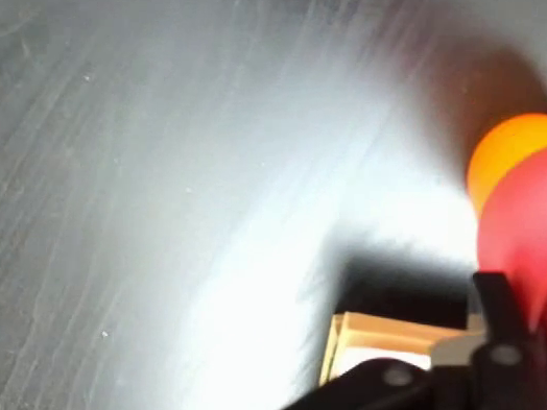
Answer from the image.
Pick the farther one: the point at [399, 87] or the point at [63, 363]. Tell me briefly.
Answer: the point at [63, 363]
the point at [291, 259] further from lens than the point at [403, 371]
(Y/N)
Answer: Y
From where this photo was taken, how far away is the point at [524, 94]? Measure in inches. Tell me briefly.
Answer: That's 13.2 inches.
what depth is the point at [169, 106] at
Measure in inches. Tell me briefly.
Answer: Maybe 13.5 inches.
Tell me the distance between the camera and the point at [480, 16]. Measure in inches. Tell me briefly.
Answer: The point at [480, 16] sits about 12.8 inches away.
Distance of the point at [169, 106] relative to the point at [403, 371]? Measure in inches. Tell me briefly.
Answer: Just about 9.6 inches.
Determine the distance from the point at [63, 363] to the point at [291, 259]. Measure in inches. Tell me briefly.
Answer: Estimated: 4.9 inches.
